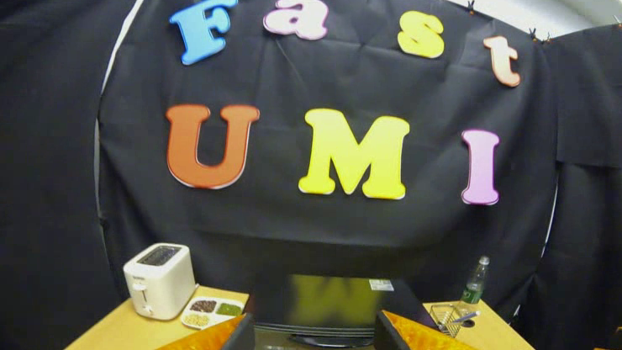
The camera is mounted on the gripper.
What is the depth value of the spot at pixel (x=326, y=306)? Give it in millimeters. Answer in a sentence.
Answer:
Along the camera's viewing axis, the spot at pixel (x=326, y=306) is 384 mm out.
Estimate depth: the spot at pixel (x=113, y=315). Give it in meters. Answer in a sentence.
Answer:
The depth of the spot at pixel (x=113, y=315) is 0.437 m.
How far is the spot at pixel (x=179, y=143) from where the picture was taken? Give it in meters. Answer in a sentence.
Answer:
The distance from the camera to the spot at pixel (x=179, y=143) is 0.777 m.
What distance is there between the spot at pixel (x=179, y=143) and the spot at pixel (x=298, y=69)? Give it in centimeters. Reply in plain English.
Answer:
Straight-line distance, the spot at pixel (x=179, y=143) to the spot at pixel (x=298, y=69): 46.3 cm.
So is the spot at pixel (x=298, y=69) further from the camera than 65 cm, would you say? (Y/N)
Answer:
Y.
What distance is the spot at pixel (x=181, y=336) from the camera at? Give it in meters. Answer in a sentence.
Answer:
The spot at pixel (x=181, y=336) has a depth from the camera of 0.437 m.
